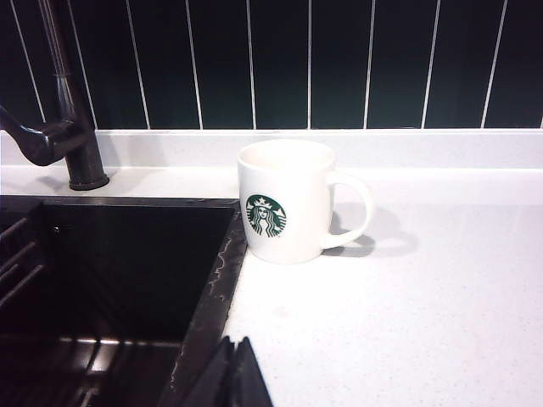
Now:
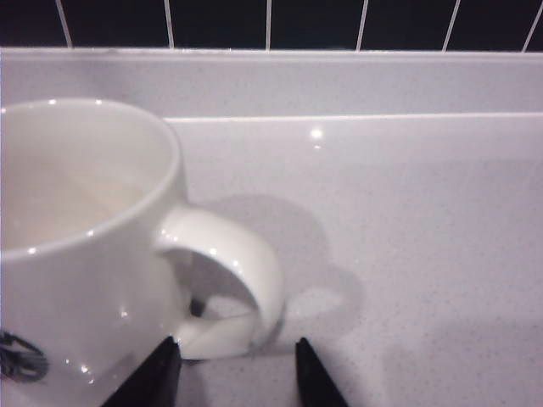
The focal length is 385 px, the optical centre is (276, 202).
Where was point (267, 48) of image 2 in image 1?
[364, 128]
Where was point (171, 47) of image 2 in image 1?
[309, 129]
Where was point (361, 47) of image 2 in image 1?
[424, 127]
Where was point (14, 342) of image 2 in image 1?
[279, 209]
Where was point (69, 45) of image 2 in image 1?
[254, 129]
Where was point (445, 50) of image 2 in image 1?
[482, 128]
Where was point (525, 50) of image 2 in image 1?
[542, 127]
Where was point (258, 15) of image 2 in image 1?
[360, 110]
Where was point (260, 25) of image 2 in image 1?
[361, 116]
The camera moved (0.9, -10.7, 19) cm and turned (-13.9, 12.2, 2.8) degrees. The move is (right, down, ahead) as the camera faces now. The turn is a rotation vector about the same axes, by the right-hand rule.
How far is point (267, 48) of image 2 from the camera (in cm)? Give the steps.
Match in image 1: (364, 128)
Lens distortion: small
With the camera's turn undone = (364, 128) rotated by (13.9, -12.2, -2.8) degrees = (278, 25)
Disparity in y = 25 - 48 = -23 px
Pixels from centre = 25 - 202 = -177 px
Depth = (focal length * move down - pixels from centre * move ahead) / disparity = (385 * (-10.7) - (-177) * 19) / (-23) = (-4119.5 - (-3363)) / (-23) = -756.5 / (-23) = 32.9 cm
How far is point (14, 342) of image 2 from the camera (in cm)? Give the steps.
Match in image 1: (279, 209)
Lens distortion: small
With the camera's turn undone = (279, 209) rotated by (13.9, -12.2, -2.8) degrees = (192, 115)
Disparity in y = 115 - 342 = -227 px
Pixels from centre = 115 - 202 = -87 px
Depth = (focal length * move down - pixels from centre * move ahead) / disparity = (385 * (-10.7) - (-87) * 19) / (-227) = (-4119.5 - (-1653)) / (-227) = -2466.5 / (-227) = 10.9 cm
